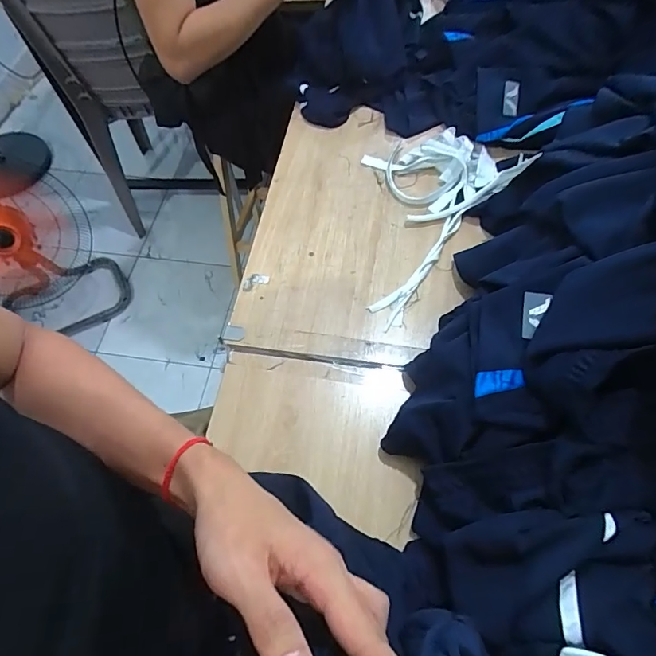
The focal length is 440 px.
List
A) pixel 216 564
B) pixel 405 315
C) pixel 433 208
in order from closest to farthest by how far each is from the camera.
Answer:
pixel 216 564, pixel 405 315, pixel 433 208

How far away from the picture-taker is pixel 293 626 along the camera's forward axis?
224mm

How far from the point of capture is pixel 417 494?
1.608 feet

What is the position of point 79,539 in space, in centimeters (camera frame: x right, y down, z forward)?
(-14.9, 12.7, 26.6)

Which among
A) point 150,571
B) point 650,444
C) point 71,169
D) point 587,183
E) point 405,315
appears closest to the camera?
point 150,571

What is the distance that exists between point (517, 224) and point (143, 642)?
57.6 centimetres

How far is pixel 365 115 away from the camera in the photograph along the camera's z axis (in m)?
0.81

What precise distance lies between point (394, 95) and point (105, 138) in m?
1.16

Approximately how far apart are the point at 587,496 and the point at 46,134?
2820 millimetres

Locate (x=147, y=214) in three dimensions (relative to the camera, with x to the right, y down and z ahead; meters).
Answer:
(-0.828, -0.521, 2.032)

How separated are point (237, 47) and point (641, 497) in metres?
0.86

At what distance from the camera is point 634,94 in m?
0.52

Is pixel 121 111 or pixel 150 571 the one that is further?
pixel 121 111

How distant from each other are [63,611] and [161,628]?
4.20 inches

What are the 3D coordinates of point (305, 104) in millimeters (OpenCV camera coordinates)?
(-43, -423, 838)

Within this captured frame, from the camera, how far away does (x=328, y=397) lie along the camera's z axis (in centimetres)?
54.7

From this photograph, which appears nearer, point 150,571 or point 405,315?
point 150,571

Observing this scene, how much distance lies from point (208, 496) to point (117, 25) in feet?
4.34

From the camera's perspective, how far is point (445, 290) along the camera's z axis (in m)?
0.62

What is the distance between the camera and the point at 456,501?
17.27 inches

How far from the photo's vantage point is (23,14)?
1170 millimetres

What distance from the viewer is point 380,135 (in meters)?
0.79

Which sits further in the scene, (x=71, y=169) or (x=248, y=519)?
(x=71, y=169)
